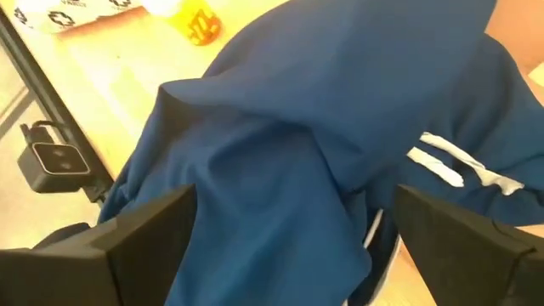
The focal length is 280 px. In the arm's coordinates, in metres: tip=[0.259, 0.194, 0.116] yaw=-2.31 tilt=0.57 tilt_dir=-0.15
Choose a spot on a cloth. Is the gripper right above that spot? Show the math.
Cloth: at (289, 170)
Spot straight below the gripper: (306, 198)
Offset right in the picture ~ -0.009 m
Offset up in the picture ~ 0.013 m
Picture right, in the arm's axes = (cos(yaw), sin(yaw)) = (cos(-2.31), sin(-2.31)) = (-0.674, -0.739)
Picture up, in the arm's axes = (-sin(yaw), cos(yaw)) = (0.739, -0.674)
Move = offset right * picture right + offset up * picture up = -0.009 * (-0.674, -0.739) + 0.013 * (0.739, -0.674) = (0.016, -0.002) m
Target = tip + move = (0.259, 0.194) + (0.016, -0.002) = (0.275, 0.192) m
Distance to move = sqrt(0.016**2 + (-0.002)**2) = 0.016 m
Lined up (within 0.02 m)? 0.016 < 0.02, so yes
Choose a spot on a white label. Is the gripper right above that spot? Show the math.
White label: at (442, 169)
Spot straight below the gripper: (306, 198)
Offset right in the picture ~ 0.067 m
Offset up in the picture ~ 0.015 m
Picture right, in the arm's axes = (cos(yaw), sin(yaw)) = (cos(-2.31), sin(-2.31)) = (-0.674, -0.739)
Picture up, in the arm's axes = (-sin(yaw), cos(yaw)) = (0.739, -0.674)
Move = offset right * picture right + offset up * picture up = 0.067 * (-0.674, -0.739) + 0.015 * (0.739, -0.674) = (-0.034, -0.060) m
Target = tip + move = (0.259, 0.194) + (-0.034, -0.060) = (0.225, 0.134) m
Distance to move = sqrt((-0.034)**2 + (-0.060)**2) = 0.069 m
Lined up (within 0.02 m)? 0.069 >= 0.02, so no
